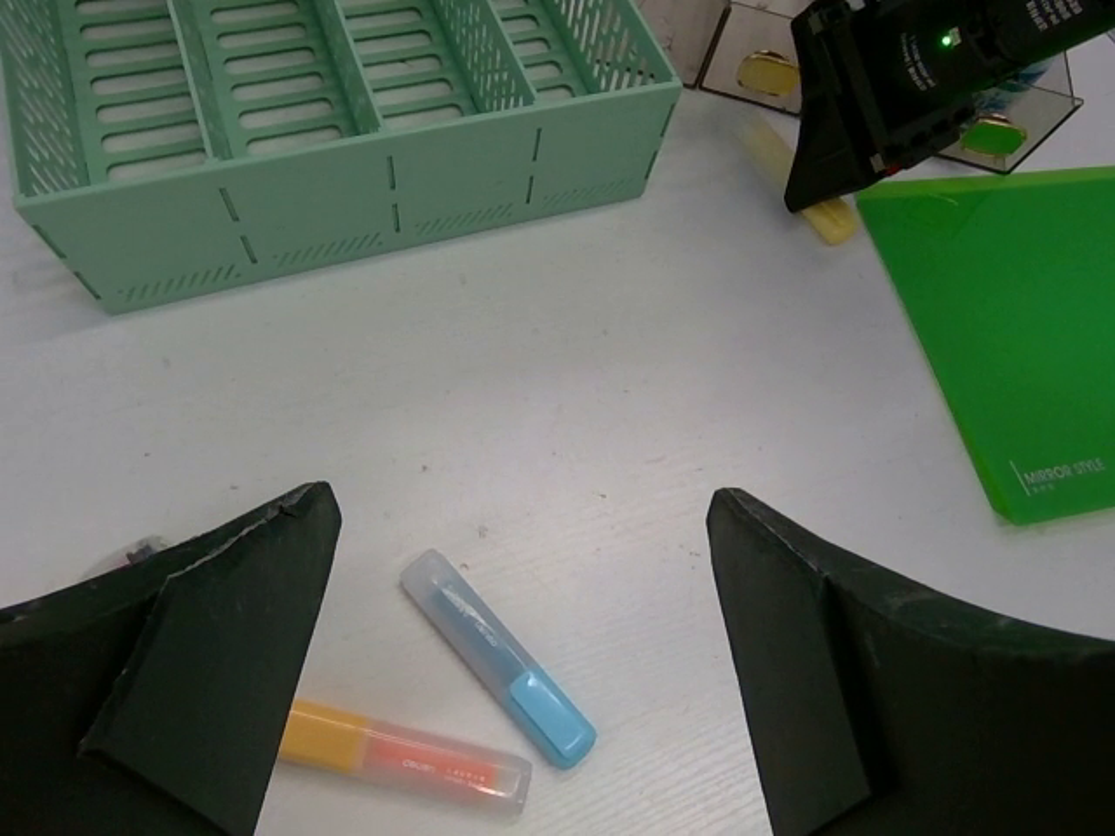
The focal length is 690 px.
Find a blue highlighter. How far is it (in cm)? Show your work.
Location: (497, 657)
Opposite edges: (412, 563), (583, 759)
Size in the image = sqrt((583 - 412)^2 + (759 - 563)^2) = 260 px
Physical size: about 11.8 cm
Depth = focal length * physical size / size in the image = 690 * 11.8 / 260 = 31.3 cm
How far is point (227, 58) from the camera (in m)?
0.442
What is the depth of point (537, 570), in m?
0.344
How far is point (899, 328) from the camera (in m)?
0.431
